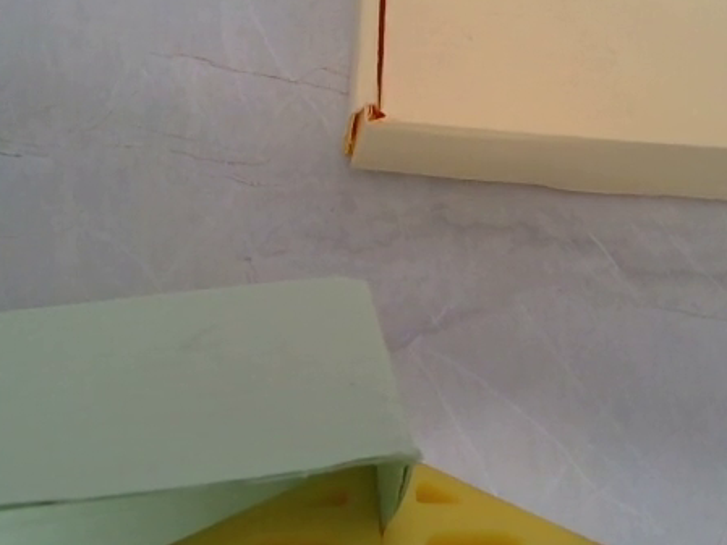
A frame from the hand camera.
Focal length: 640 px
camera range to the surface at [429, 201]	0.205 m
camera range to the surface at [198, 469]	0.063 m
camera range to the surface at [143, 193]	0.197 m
